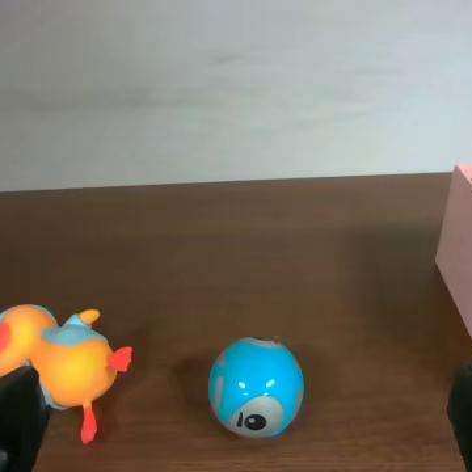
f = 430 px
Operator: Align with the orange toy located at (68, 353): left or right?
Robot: Going by the photo, left.
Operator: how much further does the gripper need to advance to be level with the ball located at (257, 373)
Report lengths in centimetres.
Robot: 11.4cm from the fingertips.
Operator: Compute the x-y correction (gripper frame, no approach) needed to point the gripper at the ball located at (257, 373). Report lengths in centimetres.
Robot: Aligning the claw with the ball located at (257, 373) in the gripper frame takes 0.4cm to the right and 10.5cm down.
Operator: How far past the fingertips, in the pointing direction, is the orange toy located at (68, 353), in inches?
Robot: 5.5in along the approach axis.
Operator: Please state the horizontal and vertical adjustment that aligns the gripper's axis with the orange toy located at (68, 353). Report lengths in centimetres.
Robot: Move the gripper 11.7cm to the left and 11.5cm down.
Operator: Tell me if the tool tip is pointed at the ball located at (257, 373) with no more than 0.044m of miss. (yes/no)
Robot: no
